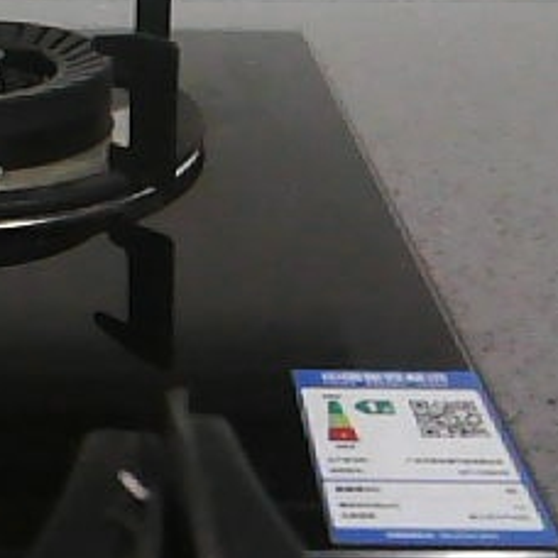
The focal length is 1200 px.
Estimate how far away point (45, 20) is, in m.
0.662
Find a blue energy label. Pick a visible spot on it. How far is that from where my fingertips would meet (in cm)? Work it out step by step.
Where the fingertips would meet: at (167, 520), depth ~ 11.7 cm
Blue energy label: at (427, 456), depth ~ 26.6 cm
Ahead = object depth - fingertip depth = 26.6 - 11.7 = 14.9 cm
Right of the fingertips ~ 6.1 cm
Down from the fingertips ~ 2.7 cm
Distance = sqrt(ahead**2 + right**2 + down**2) = sqrt(14.9**2 + 6.1**2 + 2.7**2) = 16.3 cm
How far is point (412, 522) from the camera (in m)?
0.246
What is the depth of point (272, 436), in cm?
27.4
